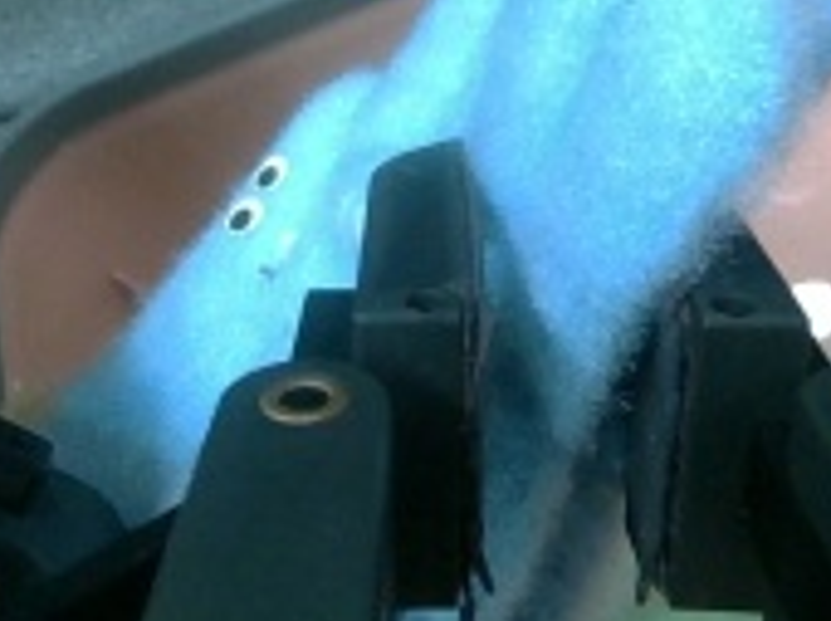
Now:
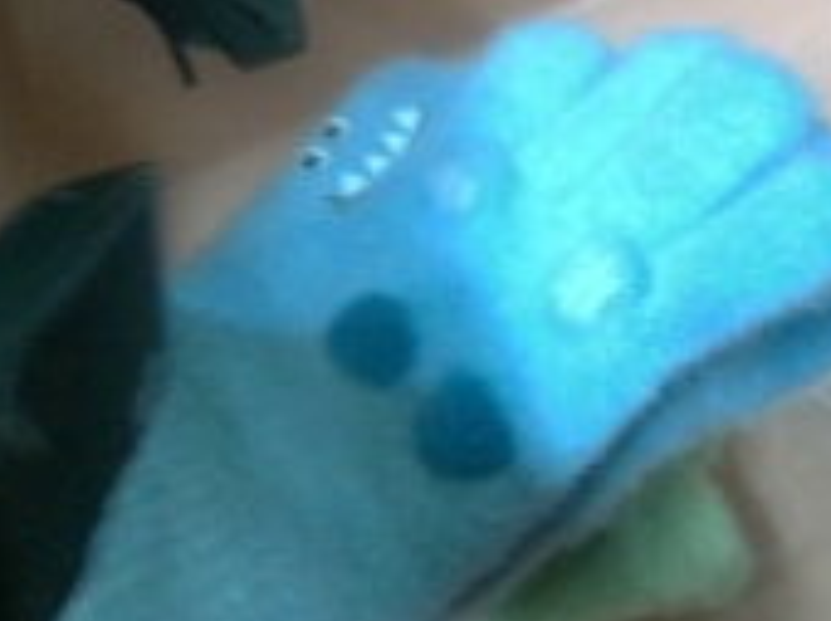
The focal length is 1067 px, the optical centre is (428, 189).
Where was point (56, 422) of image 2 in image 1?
on the gripper
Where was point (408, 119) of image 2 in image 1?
moved
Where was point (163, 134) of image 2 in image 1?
hidden
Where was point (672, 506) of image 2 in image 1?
hidden
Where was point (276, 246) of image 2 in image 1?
hidden
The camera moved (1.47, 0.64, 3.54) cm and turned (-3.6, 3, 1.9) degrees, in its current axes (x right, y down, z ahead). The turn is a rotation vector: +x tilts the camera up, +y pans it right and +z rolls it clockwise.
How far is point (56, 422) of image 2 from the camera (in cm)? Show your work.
Match in image 1: it moves with the camera, so can't triangulate
Depth by eye ≈ 7.8 cm
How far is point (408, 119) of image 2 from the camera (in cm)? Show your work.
Match in image 1: it moved, so can't triangulate
Depth by eye ≈ 17.2 cm
